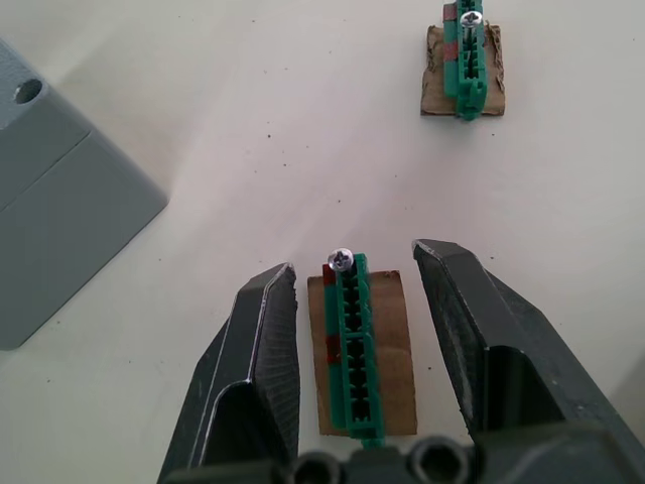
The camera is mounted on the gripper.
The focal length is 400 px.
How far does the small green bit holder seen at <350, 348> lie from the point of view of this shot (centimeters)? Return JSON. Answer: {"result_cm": 8.7}
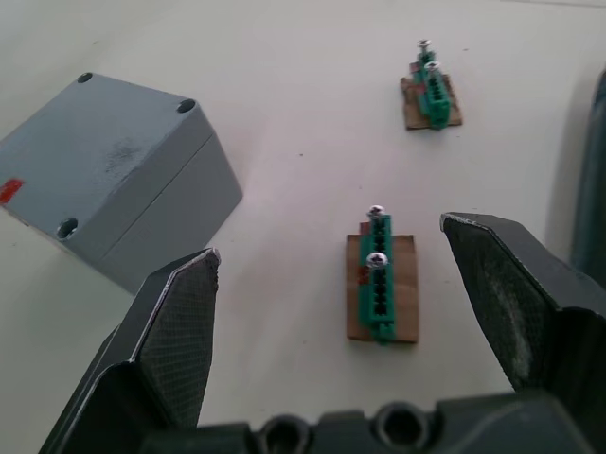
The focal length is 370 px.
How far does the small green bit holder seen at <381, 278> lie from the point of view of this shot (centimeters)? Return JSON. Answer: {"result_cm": 12.1}
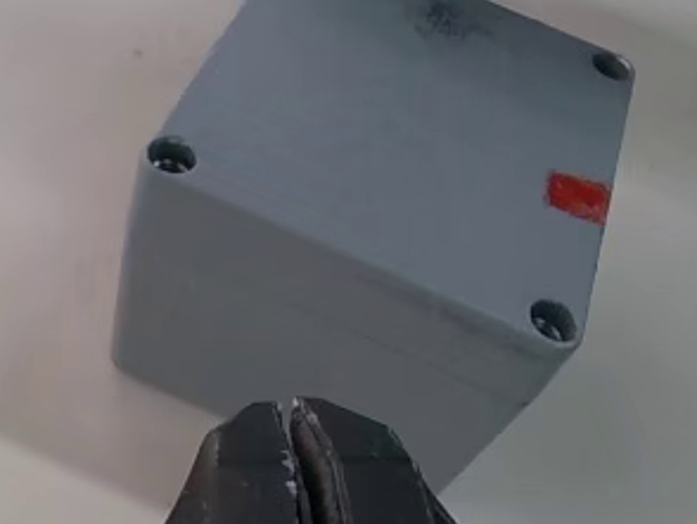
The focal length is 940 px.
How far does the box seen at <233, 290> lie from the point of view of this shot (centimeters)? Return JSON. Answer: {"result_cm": 15.1}
